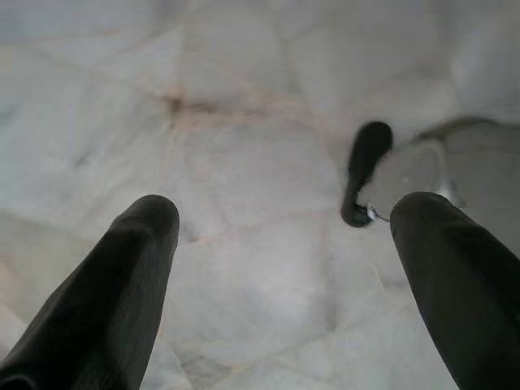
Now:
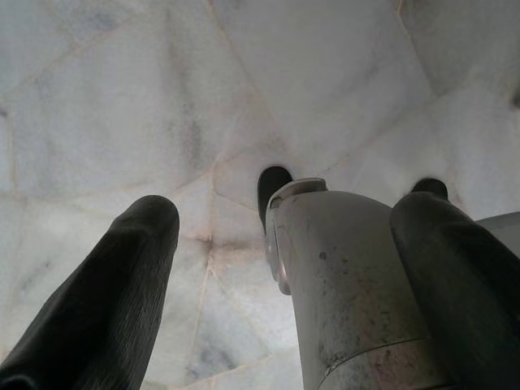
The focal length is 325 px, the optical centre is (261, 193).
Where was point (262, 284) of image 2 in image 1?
[228, 150]
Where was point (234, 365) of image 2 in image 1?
[195, 236]
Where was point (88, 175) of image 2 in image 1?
[55, 20]
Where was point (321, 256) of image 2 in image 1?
moved
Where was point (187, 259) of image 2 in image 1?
[152, 118]
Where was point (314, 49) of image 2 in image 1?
out of view
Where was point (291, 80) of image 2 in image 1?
out of view
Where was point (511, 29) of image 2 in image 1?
out of view
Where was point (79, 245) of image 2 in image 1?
[44, 97]
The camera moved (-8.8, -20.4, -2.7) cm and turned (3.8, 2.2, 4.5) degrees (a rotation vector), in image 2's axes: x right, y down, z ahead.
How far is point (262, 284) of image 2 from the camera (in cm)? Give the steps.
Match in image 1: (228, 150)
Lens distortion: small
With the camera's turn undone = (228, 150) rotated by (-3.8, -2.2, -4.5) degrees = (213, 175)
Parallax in y = 175 - 284 = -109 px
Pixels from centre = 175 - 193 = -18 px
Depth = (focal length × move down - pixels from centre × move ahead) / parallax = (325 × (-20.4) - (-18) × (-2.7)) / (-109) = (-6630 - 48.6) / (-109) = -6678.6 / (-109) = 61.3 cm
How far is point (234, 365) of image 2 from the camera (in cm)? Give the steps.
Match in image 1: (195, 236)
Lens distortion: small
With the camera's turn undone = (195, 236) rotated by (-3.8, -2.2, -4.5) degrees = (186, 264)
Parallax in y = 264 - 365 = -101 px
Pixels from centre = 264 - 193 = 71 px
Depth = (focal length × move down - pixels from centre × move ahead) / parallax = (325 × (-20.4) - 71 × (-2.7)) / (-101) = (-6630 - (-191.7)) / (-101) = -6438.3 / (-101) = 63.7 cm
